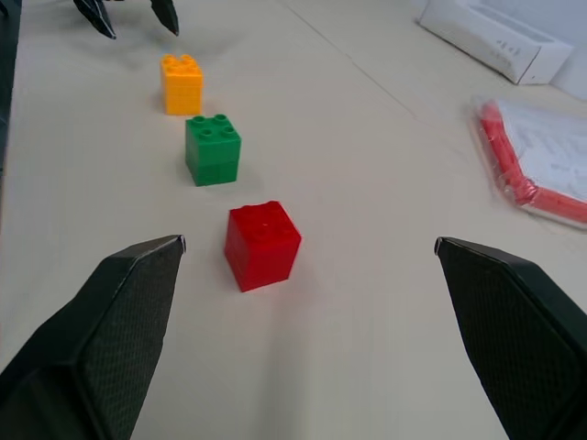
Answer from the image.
How do point (145, 80) and point (529, 325) compare, which is closer to the camera?
point (529, 325)
Determine the distance from point (551, 203) to point (361, 419). Roughly is fine.
27 centimetres
Does point (19, 124) appear closer to the camera than point (520, 367) in this picture? Write 1 for yes and 0 for no.
0
Are the camera and point (551, 203) separated by more than 70 centimetres? Write 1 for yes and 0 for no.
0
In this picture, how far from the camera is point (189, 157)? Roughly is fine.
26 centimetres
What depth does the camera see point (361, 419) at? Roughly is fine.
17 centimetres
Let me check the distance from point (529, 325) to point (189, 157). Roughly is fine.
24 centimetres
